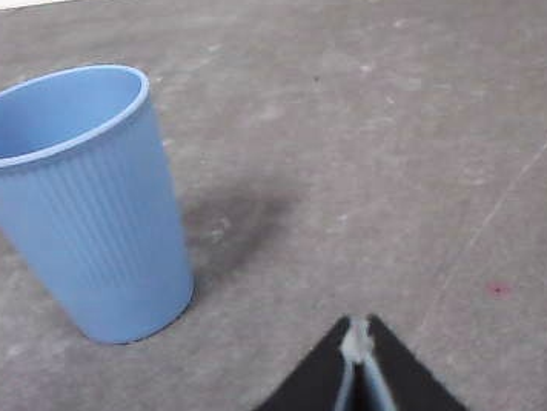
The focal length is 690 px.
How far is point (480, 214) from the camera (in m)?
0.346
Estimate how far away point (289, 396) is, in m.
0.096
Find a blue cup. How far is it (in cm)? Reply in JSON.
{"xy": [62, 156], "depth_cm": 25.1}
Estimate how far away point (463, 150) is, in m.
0.397
